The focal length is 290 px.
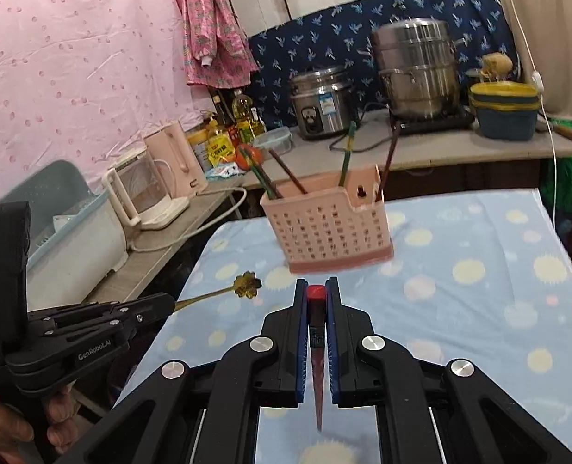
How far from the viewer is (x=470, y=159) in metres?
0.595

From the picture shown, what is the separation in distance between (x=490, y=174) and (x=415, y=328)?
650mm

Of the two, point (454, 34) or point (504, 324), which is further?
point (454, 34)

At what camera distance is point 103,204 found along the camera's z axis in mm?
574

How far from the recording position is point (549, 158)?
1.890 ft

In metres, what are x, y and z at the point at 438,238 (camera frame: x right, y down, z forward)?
(0.259, 0.013, 0.440)

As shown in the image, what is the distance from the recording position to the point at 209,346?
0.422 m

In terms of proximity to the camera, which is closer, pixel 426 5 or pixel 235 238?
pixel 235 238

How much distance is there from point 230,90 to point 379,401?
58.36 inches

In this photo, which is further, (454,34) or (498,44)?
(454,34)

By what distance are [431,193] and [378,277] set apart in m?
0.517

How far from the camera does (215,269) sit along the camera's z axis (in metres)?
0.606

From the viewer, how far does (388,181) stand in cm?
81.0

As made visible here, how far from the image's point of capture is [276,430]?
275 mm

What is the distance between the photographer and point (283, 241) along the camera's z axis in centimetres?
47.9

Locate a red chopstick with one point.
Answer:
[315, 293]

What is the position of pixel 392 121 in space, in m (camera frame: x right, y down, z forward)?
(0.359, -0.381, 0.885)

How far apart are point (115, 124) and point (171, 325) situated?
2.484 ft
